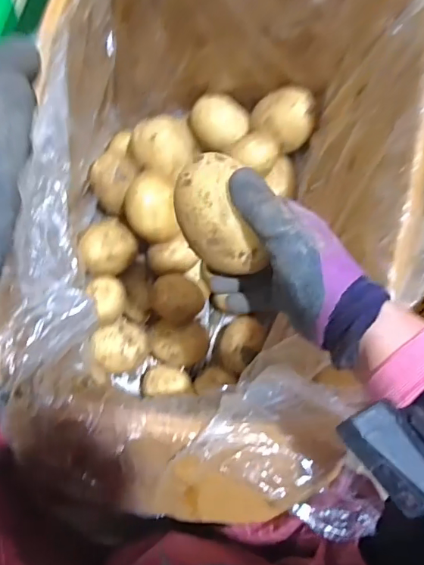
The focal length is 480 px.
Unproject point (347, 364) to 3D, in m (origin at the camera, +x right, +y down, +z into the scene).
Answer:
(0.088, 0.063, 0.342)

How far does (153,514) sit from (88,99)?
0.443m

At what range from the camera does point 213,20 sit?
60.6 centimetres

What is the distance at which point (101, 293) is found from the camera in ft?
2.073

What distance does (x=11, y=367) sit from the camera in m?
0.367

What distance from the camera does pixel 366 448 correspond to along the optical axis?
29.5cm

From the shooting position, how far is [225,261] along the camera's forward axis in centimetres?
38.6

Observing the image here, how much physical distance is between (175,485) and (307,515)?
0.372 feet

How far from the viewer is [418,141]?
47.8 centimetres

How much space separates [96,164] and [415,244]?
0.405 metres

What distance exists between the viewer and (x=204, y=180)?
38.2 centimetres

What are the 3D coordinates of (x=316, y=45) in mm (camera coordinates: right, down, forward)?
(108, -262, 645)

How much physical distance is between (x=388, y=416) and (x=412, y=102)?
321 millimetres

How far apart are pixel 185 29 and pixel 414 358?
478mm

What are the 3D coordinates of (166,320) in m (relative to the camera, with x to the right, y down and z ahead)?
(-0.069, 0.061, 0.645)

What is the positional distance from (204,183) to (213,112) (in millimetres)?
377

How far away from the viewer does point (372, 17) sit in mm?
579

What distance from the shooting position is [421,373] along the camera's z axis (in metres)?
0.314
